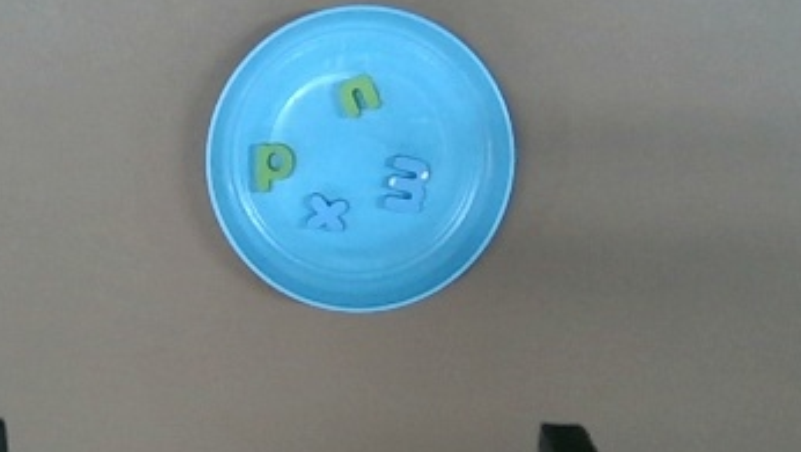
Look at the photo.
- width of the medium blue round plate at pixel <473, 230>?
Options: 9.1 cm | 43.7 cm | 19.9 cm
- 19.9 cm
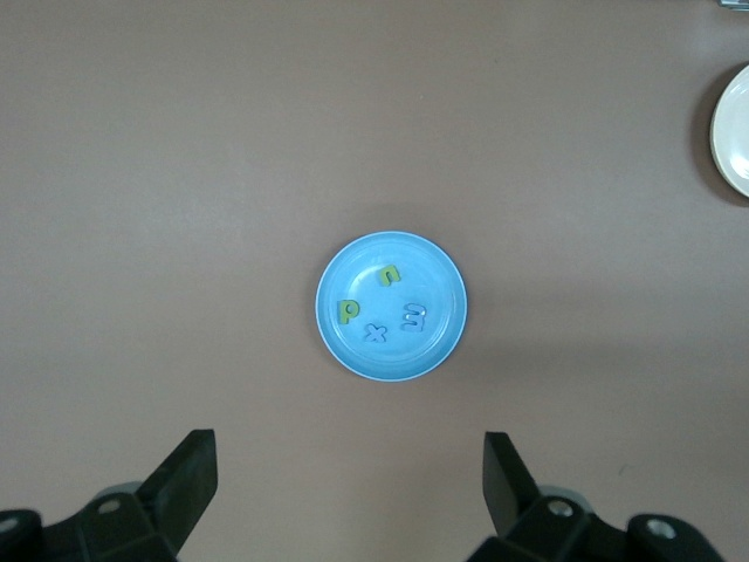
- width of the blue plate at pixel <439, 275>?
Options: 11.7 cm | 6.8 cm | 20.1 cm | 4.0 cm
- 20.1 cm
